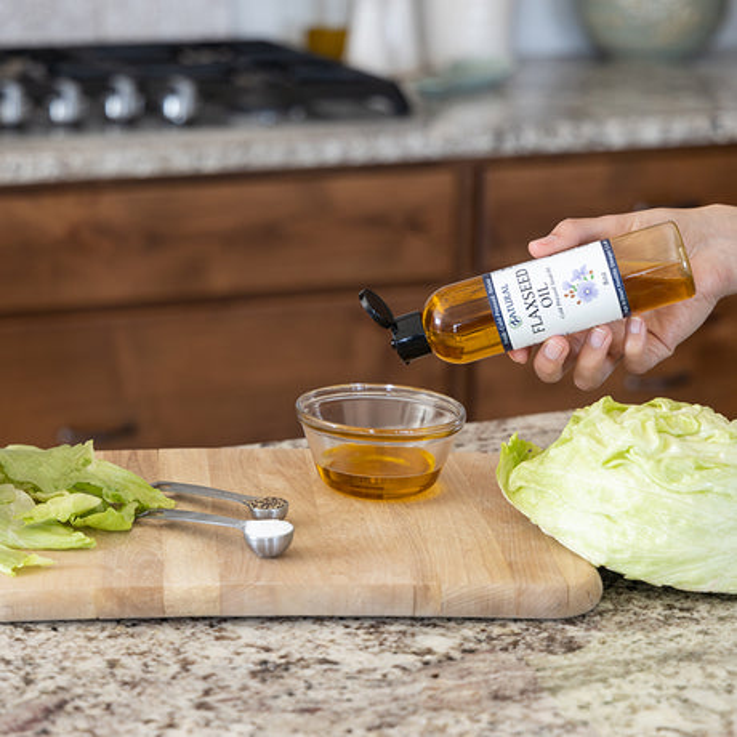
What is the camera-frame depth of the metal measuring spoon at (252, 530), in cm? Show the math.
Opposite edges: (138, 518), (294, 532)
Actual span across the view ≈ 8.7 cm
Span in pixels = √((294 - 138)² + (532 - 518)²) = 157 px
Focal length ≈ 2370 px
Depth = focal length · actual span / span in pixels = 2370 · 8.7 / 157 = 131.3 cm
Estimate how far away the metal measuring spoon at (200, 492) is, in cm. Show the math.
Opposite edges: (153, 486), (289, 508)
Actual span across the view ≈ 8.0 cm
Span in pixels = √((289 - 153)² + (508 - 486)²) = 138 px
Depth = focal length · actual span / span in pixels = 2370 · 8.0 / 138 = 137.4 cm
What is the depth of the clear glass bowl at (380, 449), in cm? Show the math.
Opposite edges: (297, 417), (466, 417)
Actual span across the view ≈ 10.0 cm
Span in pixels = 466 - 297 = 169 px
Depth = focal length · actual span / span in pixels = 2370 · 10.0 / 169 = 140.2 cm
